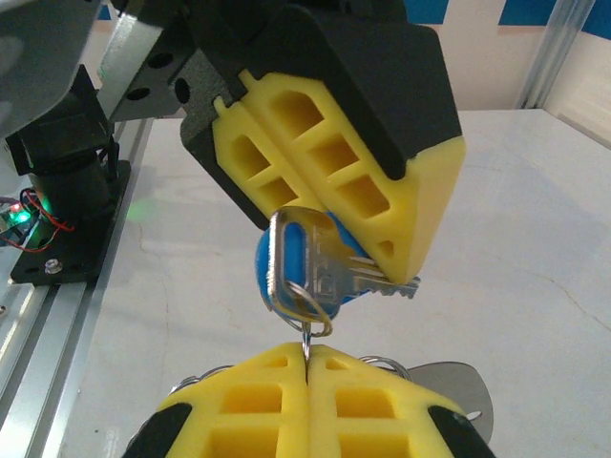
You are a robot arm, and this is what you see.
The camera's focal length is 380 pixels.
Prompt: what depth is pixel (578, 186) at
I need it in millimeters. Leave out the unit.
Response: 493

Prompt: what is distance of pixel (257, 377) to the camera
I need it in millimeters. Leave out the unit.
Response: 74

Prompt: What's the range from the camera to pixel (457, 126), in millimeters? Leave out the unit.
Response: 92

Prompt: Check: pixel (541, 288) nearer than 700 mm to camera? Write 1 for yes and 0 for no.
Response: 1

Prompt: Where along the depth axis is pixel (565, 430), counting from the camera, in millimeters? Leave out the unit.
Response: 247

